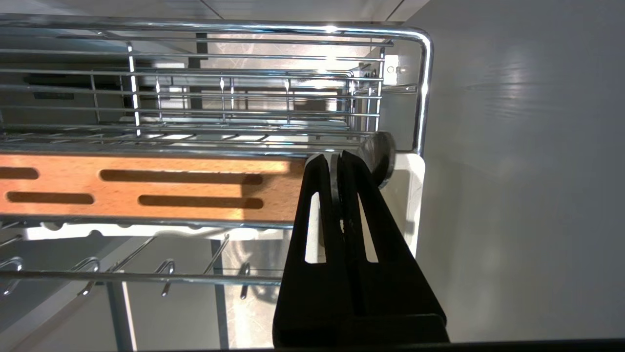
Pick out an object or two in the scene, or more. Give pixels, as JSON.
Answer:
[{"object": "rack", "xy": [425, 88]}, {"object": "spoon", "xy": [383, 156]}]

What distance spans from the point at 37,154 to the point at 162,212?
100 millimetres

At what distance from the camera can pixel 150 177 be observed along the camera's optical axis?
0.739ft

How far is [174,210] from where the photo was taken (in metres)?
0.23

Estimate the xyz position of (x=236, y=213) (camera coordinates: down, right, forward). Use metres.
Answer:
(0.023, -0.054, 0.225)

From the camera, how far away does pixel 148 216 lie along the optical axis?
232 millimetres

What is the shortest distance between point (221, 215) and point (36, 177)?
0.466 ft

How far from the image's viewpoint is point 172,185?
0.23m

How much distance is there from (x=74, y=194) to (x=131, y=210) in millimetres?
45

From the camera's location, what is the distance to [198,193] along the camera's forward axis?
0.22 metres

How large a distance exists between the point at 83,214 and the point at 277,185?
15.1cm

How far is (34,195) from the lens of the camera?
9.33 inches

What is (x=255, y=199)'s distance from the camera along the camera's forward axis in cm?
22.1

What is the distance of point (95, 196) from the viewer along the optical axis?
23.2cm

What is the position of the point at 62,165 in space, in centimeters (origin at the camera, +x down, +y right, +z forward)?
(-1.1, -18.1, 22.9)
